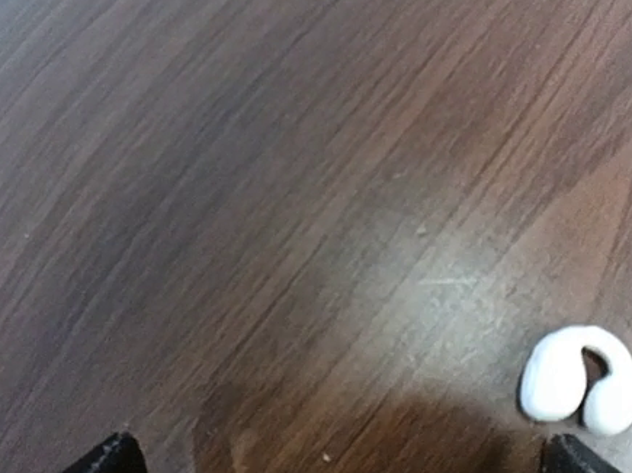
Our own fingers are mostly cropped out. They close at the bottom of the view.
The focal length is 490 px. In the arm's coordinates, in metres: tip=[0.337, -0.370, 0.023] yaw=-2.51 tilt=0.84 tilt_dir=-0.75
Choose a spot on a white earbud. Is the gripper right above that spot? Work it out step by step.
White earbud: at (552, 389)
Going straight down, the gripper lands at: (355, 463)
Error right in the image: about 0.045 m
Error up in the image: about 0.016 m
Image right, in the arm's axes = (cos(yaw), sin(yaw)) = (cos(-2.51), sin(-2.51)) = (-0.807, -0.590)
Image up, in the arm's axes = (-sin(yaw), cos(yaw)) = (0.590, -0.807)
Move = error right * image right + error up * image up = 0.045 * (-0.807, -0.590) + 0.016 * (0.590, -0.807) = (-0.027, -0.039) m
New position = tip + move = (0.337, -0.370) + (-0.027, -0.039) = (0.310, -0.409) m
Distance to move = sqrt((-0.027)^2 + (-0.039)^2) = 0.047 m
Lined up (within 0.02 m)? 0.047 >= 0.02, so no
